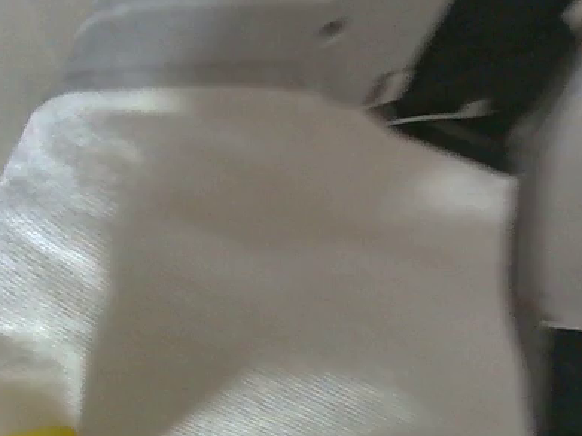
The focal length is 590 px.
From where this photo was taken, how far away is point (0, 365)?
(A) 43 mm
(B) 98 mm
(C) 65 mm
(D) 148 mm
(B) 98 mm
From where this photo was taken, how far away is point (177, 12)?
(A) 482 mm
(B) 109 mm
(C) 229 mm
(B) 109 mm
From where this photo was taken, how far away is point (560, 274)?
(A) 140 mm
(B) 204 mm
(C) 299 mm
(A) 140 mm
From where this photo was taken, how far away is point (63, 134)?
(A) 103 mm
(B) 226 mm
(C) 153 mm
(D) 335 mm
(A) 103 mm
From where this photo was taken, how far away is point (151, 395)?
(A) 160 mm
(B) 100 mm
(B) 100 mm
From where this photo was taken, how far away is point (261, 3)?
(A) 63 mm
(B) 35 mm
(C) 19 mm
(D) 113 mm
(D) 113 mm
